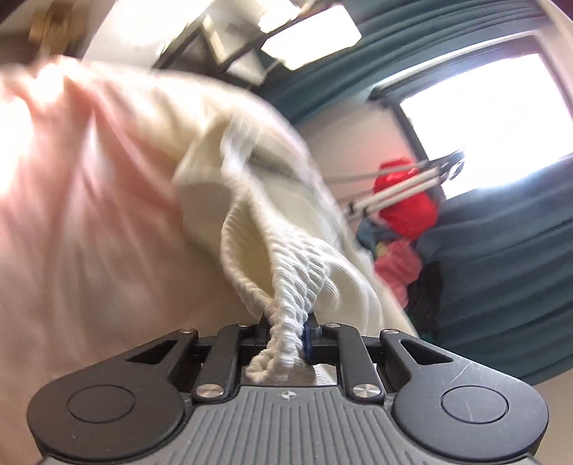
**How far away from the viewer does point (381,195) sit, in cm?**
108.9 cm

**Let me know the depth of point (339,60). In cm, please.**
131.3 cm

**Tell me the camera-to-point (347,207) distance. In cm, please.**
113.8 cm

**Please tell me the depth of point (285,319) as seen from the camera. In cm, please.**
9.7 cm

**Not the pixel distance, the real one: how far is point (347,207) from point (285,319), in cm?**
109.4 cm

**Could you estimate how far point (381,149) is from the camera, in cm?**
150.2 cm

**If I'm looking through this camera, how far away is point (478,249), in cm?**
129.1 cm

